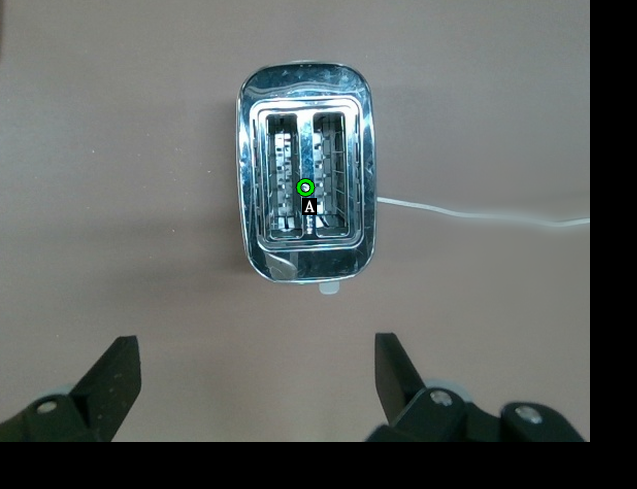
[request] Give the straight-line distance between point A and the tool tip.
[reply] approx 29.3 cm
